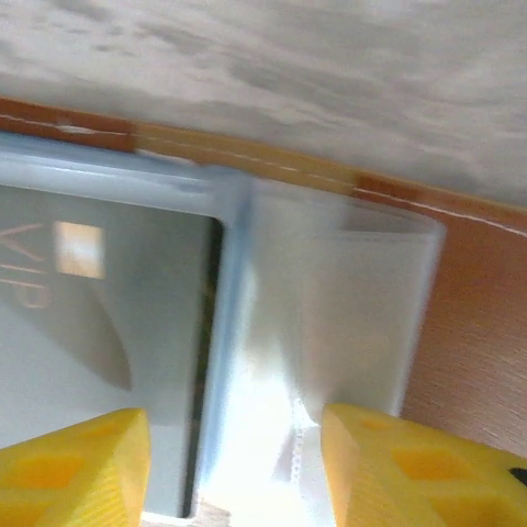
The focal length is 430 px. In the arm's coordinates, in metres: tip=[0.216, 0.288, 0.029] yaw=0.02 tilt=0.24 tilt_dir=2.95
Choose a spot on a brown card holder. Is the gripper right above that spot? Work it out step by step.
Brown card holder: pixel (497, 373)
Spot straight below the gripper: (244, 402)
Error right in the picture ≈ 0.055 m
Error up in the picture ≈ 0.009 m
Picture right, in the arm's axes = (cos(yaw), sin(yaw)) = (cos(0.02), sin(0.02)) = (1.000, 0.020)
Picture up, in the arm's axes = (-sin(yaw), cos(yaw)) = (-0.020, 1.000)
Move = error right · picture right + error up · picture up = 0.055 · (1.000, 0.020) + 0.009 · (-0.020, 1.000) = (0.055, 0.010) m
New position = tip + move = (0.216, 0.288) + (0.055, 0.010) = (0.271, 0.298) m
Length of the move = √(0.055² + 0.010²) = 0.056 m
Lined up (within 0.02 m)? 0.056 ≥ 0.02, so no
